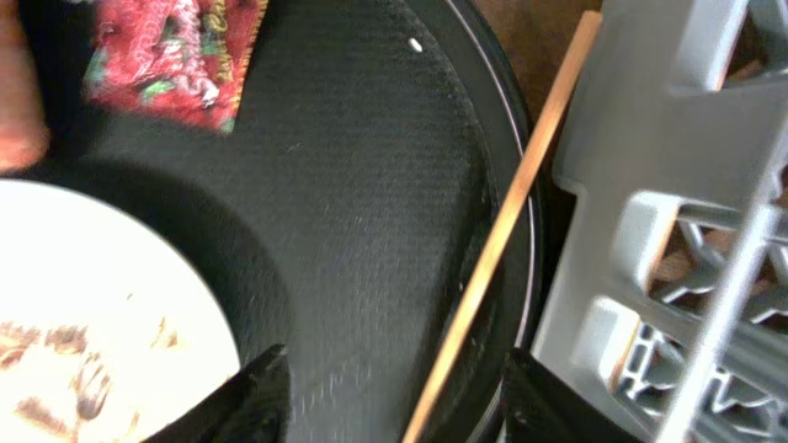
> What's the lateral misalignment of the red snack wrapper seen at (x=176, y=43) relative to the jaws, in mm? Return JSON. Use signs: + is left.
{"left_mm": 83}
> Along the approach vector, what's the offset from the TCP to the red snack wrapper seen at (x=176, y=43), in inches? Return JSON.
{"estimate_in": 3.7}
